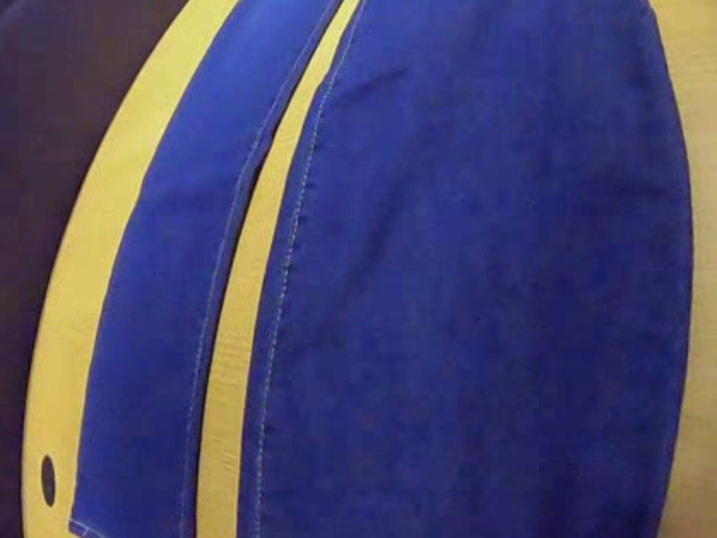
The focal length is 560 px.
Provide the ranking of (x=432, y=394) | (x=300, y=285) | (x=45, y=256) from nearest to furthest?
(x=432, y=394), (x=300, y=285), (x=45, y=256)

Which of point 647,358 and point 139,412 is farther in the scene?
point 139,412

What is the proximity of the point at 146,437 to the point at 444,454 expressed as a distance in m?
0.224

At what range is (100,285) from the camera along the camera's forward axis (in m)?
0.475

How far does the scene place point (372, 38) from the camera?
0.302 m

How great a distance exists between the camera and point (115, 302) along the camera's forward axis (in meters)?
0.420

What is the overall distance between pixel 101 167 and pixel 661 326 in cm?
65.3

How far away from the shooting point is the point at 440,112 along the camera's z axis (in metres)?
0.235

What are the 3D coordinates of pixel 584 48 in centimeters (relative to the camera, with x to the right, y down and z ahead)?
(8.6, -10.8, 19.9)

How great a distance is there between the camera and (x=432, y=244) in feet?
0.683

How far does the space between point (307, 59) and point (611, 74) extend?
22.3 centimetres

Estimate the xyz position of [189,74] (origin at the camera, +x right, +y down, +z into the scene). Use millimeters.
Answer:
(-192, -235, 537)

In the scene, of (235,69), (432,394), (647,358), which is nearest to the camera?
(647,358)

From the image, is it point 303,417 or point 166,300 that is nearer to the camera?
point 303,417

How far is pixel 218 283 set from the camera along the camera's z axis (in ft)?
1.015

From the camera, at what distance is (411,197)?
0.739ft

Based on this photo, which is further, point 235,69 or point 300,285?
point 235,69

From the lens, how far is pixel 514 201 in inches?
7.51

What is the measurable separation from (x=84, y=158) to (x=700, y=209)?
2.325 feet

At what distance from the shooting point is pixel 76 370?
1.512 feet

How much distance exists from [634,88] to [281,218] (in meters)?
0.181

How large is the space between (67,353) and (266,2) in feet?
1.369

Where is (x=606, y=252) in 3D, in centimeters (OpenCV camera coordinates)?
(7.8, -0.8, 16.2)
